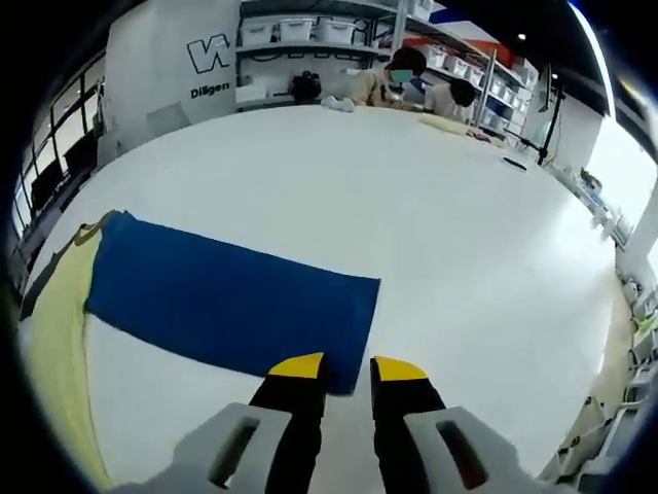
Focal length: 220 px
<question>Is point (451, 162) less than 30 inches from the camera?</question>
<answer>yes</answer>
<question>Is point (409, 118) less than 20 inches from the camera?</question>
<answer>no</answer>
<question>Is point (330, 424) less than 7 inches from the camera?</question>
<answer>yes</answer>
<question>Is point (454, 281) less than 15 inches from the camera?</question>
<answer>yes</answer>
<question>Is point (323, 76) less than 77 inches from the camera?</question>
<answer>yes</answer>
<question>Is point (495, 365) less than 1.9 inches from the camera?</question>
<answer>no</answer>
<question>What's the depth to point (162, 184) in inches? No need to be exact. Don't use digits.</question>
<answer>ten inches</answer>
